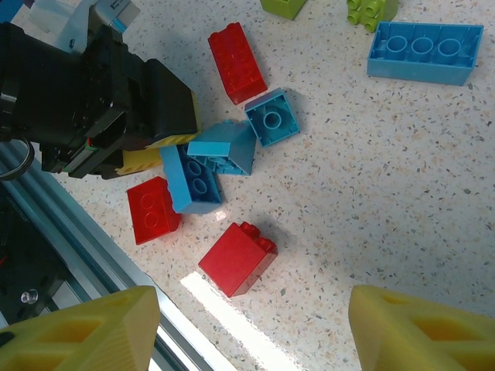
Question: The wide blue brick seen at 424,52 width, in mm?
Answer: To grasp the wide blue brick seen at 424,52, the gripper must open about 37 millimeters.

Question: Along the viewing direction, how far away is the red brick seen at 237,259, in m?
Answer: The red brick seen at 237,259 appears at a camera distance of 0.197 meters.

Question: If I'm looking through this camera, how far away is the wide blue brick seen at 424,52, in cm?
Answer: The z-distance from the camera to the wide blue brick seen at 424,52 is 20.7 centimeters.

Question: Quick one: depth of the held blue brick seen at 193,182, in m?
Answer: From the viewpoint of this photo, the held blue brick seen at 193,182 is 0.227 meters away.

